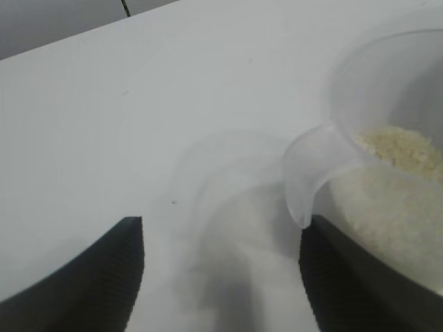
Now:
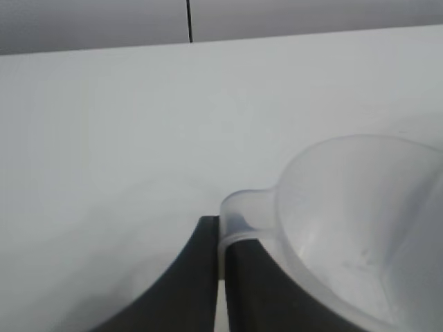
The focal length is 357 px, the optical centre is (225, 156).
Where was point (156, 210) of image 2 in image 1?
[132, 199]
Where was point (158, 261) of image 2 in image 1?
[146, 250]
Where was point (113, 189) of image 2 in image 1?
[80, 190]
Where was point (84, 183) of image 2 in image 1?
[47, 192]
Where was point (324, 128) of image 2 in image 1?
[289, 69]
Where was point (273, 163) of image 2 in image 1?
[244, 117]
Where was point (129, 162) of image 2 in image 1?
[91, 157]
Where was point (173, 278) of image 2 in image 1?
on the gripper
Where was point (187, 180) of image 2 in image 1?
[158, 159]
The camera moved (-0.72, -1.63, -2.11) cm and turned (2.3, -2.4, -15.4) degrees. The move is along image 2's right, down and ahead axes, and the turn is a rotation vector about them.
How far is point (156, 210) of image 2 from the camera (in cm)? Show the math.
In image 1: (132, 199)
Lens distortion: small
Corrected for the turn = (132, 199) rotated by (-2.3, 2.4, 15.4) degrees = (137, 189)
Disparity in y = 189 - 210 = -21 px
Pixels from centre = 189 - 156 = 33 px
Depth = (focal length * move down - pixels from centre * move ahead) / disparity = (357 * (-1.63) - 33 * (-2.11)) / (-21) = (-581.91 - (-69.63)) / (-21) = -512.28 / (-21) = 24.4 cm
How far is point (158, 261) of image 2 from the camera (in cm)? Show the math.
In image 1: (146, 250)
Lens distortion: small
Corrected for the turn = (146, 250) rotated by (-2.3, 2.4, 15.4) degrees = (137, 242)
Disparity in x = 137 - 158 = -21 px
Pixels from centre = 137 - 225 = -88 px
Depth = (focal length * move right - pixels from centre * move ahead) / disparity = (357 * (-0.72) - (-88) * (-2.11)) / (-21) = (-257.04 - 185.68) / (-21) = -442.72 / (-21) = 21.1 cm
